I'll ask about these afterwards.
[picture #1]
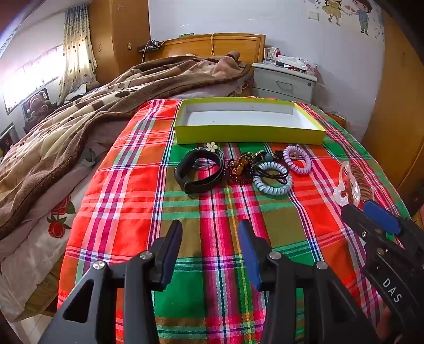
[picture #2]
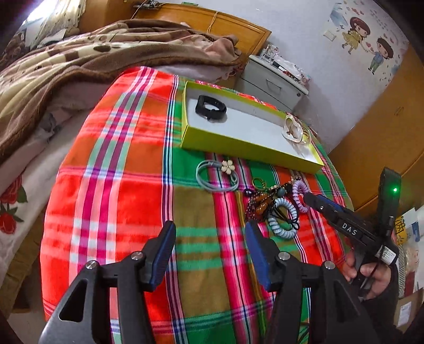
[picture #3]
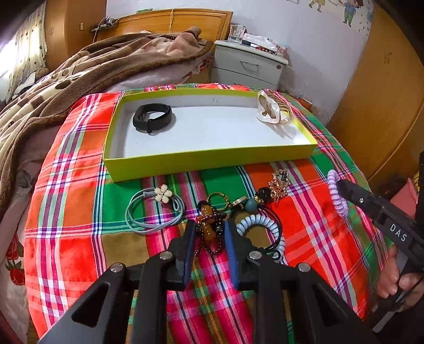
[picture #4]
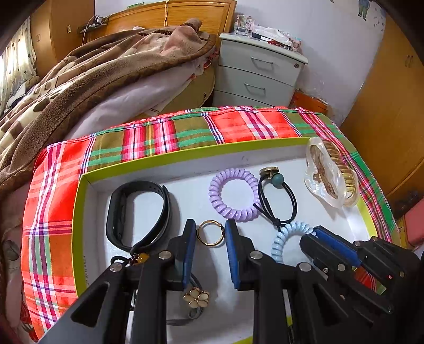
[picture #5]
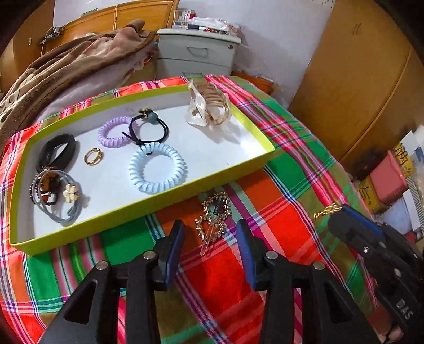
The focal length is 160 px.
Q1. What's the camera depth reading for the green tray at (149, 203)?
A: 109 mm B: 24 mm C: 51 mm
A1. A: 109 mm

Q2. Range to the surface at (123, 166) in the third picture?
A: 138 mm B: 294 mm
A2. A: 138 mm

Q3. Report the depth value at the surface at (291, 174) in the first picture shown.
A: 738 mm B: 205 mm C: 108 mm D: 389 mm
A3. B: 205 mm

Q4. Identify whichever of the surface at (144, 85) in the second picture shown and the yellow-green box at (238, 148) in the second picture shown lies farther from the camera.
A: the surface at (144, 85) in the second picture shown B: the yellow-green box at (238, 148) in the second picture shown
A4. A: the surface at (144, 85) in the second picture shown

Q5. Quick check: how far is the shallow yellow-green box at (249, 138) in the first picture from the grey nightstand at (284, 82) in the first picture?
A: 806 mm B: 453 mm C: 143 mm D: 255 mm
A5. A: 806 mm

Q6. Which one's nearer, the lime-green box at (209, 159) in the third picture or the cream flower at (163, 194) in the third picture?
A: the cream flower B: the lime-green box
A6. A: the cream flower

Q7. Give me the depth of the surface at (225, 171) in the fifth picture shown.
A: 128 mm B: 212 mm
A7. A: 128 mm

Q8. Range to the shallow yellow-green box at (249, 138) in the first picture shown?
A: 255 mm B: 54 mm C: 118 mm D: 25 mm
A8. A: 255 mm

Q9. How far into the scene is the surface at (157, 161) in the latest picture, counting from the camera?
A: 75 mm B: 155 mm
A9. B: 155 mm

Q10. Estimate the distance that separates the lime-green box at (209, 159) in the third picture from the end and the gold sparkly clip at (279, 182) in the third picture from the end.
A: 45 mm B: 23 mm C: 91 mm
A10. C: 91 mm

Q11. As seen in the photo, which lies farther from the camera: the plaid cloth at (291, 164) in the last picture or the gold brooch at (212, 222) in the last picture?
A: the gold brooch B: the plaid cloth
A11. B: the plaid cloth

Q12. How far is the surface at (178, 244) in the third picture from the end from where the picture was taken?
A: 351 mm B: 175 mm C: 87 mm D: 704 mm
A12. C: 87 mm

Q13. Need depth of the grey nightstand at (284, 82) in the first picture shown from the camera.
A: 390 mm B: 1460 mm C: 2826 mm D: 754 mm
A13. D: 754 mm

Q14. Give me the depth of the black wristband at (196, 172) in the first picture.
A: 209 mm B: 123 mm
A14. A: 209 mm

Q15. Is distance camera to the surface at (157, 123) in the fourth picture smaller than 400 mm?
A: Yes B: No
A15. A: Yes

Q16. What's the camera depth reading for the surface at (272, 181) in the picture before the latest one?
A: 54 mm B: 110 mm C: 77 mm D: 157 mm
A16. D: 157 mm

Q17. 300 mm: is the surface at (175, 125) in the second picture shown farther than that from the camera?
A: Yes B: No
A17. B: No

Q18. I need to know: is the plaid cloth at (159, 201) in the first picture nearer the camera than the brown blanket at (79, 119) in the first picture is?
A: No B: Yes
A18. B: Yes

